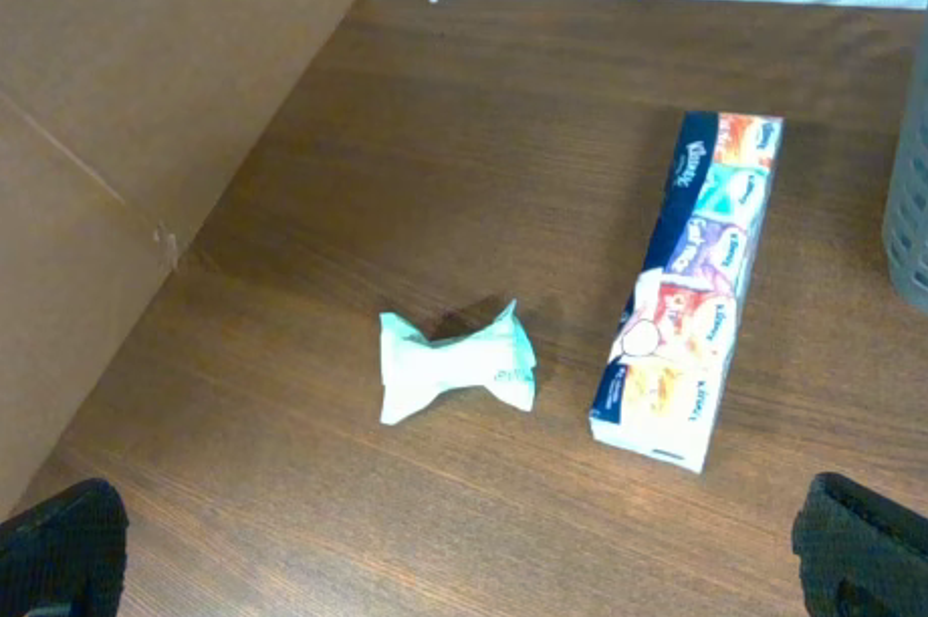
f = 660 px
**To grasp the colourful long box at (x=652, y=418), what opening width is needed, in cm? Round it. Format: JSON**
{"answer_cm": 7}

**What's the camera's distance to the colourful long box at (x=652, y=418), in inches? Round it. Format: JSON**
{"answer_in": 16}

